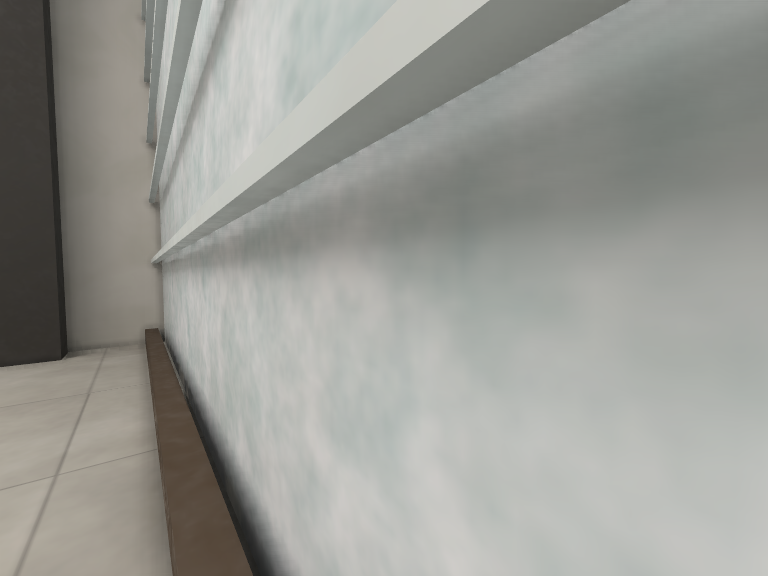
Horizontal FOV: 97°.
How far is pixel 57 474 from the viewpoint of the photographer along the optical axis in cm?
64.7

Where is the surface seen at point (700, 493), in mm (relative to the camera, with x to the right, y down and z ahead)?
(80, 52, 86)

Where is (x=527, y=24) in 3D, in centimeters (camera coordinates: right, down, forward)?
(3.4, -6.2, 8.0)

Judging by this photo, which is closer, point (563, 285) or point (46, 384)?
point (563, 285)

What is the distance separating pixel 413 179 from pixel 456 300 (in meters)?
0.065

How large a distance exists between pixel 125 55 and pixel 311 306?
2319 mm

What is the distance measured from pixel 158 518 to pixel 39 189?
165.3 centimetres

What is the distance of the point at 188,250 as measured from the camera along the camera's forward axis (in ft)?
2.987

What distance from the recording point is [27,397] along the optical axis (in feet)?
3.461

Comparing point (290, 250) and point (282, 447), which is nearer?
point (290, 250)

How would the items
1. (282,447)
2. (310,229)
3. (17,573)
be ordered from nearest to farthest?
(310,229), (282,447), (17,573)

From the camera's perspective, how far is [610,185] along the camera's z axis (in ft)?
0.327

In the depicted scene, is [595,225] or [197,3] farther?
[197,3]

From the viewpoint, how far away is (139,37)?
1.795 m

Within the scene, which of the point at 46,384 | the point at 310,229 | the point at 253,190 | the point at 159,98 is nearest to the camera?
the point at 253,190

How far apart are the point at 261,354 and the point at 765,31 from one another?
1.354 feet

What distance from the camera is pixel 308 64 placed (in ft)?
0.866

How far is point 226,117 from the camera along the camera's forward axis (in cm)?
49.6

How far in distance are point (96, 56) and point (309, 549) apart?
2.405 meters

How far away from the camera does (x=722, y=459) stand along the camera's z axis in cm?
8.2

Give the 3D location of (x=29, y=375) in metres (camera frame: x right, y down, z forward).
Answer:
(-1.345, 0.332, 1.285)

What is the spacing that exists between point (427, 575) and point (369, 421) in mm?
80

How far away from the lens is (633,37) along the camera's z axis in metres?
0.094
